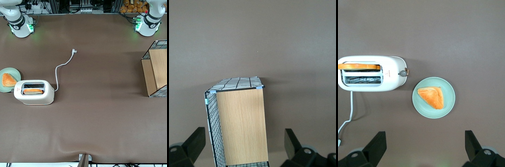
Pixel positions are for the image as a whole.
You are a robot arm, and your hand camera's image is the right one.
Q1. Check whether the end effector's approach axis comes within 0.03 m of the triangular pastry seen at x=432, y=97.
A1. Nope.

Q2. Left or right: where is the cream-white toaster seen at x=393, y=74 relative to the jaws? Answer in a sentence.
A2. The answer is left.

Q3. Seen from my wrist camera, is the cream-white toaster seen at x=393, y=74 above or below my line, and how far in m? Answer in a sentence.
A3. Offset is 0.044 m up.

